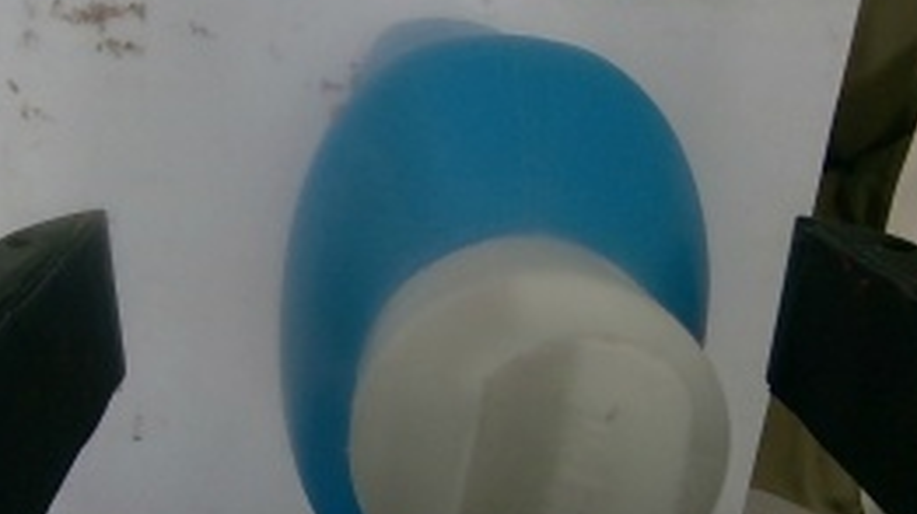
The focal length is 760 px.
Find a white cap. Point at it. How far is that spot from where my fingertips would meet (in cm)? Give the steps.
Where the fingertips would meet: at (433, 249), depth ~ 11.4 cm
White cap: at (540, 414), depth ~ 5.7 cm
Ahead = object depth - fingertip depth = 5.7 - 11.4 = -5.7 cm
Right of the fingertips ~ 0.3 cm
Down from the fingertips ~ 0.9 cm
Distance = sqrt(ahead**2 + right**2 + down**2) = sqrt((-5.7)**2 + 0.3**2 + 0.9**2) = 5.8 cm
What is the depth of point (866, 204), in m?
0.366
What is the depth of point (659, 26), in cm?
23.5
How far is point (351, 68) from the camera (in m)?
0.239
